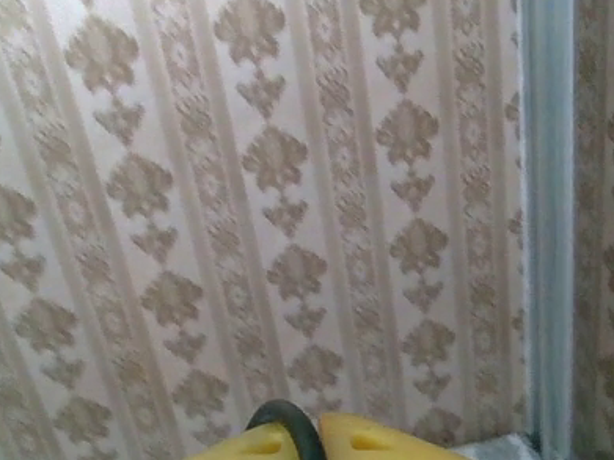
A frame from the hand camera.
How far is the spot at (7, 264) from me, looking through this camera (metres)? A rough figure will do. It's roughly 0.64 m from the lens.
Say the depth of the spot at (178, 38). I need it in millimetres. I'd say 572 mm.
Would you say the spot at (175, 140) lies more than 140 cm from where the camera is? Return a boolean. False
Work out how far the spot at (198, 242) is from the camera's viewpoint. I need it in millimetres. About 659 mm from the camera.
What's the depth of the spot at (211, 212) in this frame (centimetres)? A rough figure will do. It's 65 cm away.
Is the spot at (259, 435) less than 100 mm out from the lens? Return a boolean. True
